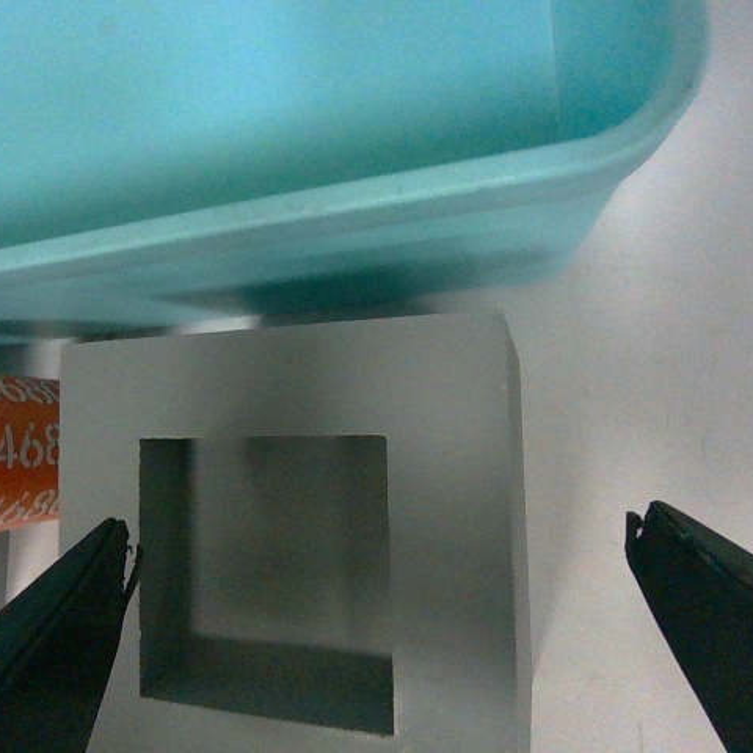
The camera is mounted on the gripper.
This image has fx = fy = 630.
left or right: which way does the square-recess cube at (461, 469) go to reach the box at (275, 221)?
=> Left
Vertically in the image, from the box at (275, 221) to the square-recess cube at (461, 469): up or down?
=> Down
